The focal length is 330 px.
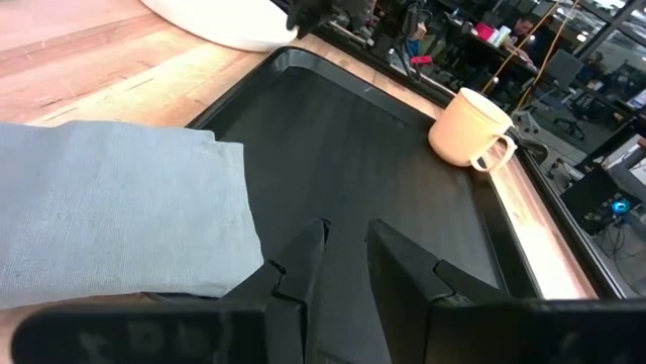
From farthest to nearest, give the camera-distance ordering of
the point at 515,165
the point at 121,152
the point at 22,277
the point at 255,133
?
1. the point at 515,165
2. the point at 255,133
3. the point at 121,152
4. the point at 22,277

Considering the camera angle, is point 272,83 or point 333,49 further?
point 333,49

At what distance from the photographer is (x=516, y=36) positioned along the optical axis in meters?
3.350

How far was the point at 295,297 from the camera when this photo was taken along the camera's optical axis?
0.062 metres

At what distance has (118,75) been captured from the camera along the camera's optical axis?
0.976ft

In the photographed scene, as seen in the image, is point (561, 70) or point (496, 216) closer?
point (496, 216)

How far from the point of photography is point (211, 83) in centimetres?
35.5

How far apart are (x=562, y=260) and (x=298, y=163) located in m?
0.381

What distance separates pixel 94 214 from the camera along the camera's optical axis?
0.176m

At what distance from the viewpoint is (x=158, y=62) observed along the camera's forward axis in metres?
0.340

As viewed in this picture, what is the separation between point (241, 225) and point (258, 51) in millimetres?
322

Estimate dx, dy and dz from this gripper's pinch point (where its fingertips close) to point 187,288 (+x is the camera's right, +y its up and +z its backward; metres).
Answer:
(-0.081, -0.037, -0.063)

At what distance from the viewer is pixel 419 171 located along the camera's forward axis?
422 mm

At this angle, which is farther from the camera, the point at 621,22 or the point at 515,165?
the point at 621,22

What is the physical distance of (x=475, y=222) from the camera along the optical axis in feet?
1.281

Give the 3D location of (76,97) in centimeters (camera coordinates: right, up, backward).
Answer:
(-19.5, 6.8, -25.9)

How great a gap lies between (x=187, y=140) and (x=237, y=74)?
0.588 feet

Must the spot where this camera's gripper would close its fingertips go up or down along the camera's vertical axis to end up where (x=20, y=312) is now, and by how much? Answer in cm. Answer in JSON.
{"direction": "down", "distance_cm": 3.9}

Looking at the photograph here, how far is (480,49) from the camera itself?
3.379m

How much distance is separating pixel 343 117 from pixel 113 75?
25.8cm

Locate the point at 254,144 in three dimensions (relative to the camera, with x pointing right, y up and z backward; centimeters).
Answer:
(-6.2, 3.6, -30.9)

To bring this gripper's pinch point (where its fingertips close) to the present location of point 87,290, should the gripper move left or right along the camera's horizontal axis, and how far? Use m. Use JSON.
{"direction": "left", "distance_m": 0.116}

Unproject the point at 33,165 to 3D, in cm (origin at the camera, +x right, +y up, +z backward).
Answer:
(-16.2, 1.0, -18.4)

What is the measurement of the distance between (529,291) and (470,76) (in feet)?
12.299

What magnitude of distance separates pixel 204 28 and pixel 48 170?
0.953ft

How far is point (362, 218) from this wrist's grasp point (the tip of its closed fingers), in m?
0.195

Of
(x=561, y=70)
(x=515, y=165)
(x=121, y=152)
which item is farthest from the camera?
(x=561, y=70)
